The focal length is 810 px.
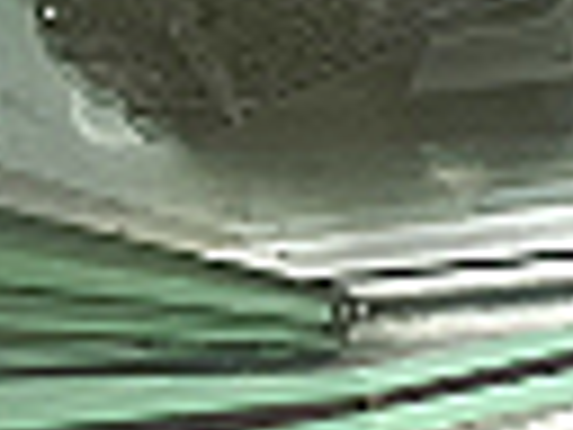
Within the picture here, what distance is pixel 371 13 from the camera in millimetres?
858

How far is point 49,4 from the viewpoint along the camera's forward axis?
3.248 feet

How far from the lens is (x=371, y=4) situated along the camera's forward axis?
2.811ft

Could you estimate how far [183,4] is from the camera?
95.5 centimetres
